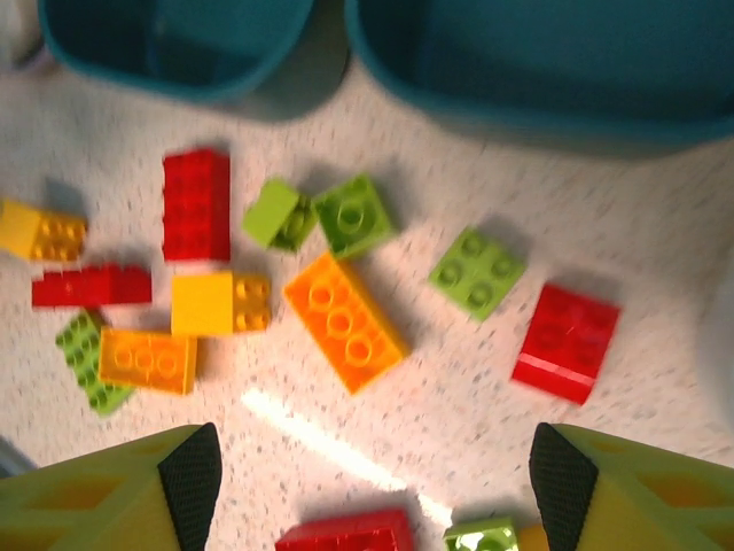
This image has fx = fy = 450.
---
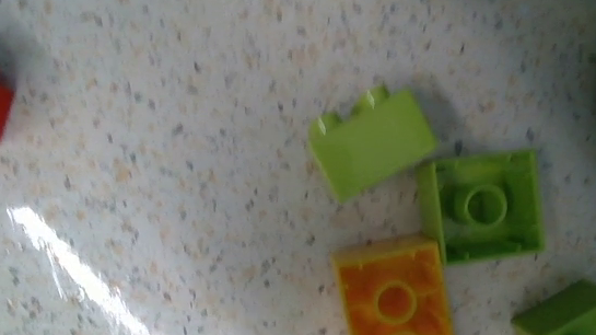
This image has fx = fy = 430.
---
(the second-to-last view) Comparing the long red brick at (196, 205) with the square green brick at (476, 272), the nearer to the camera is the square green brick.
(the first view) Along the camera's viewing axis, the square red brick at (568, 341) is eighteen centimetres out.
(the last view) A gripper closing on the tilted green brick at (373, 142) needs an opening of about three centimetres.
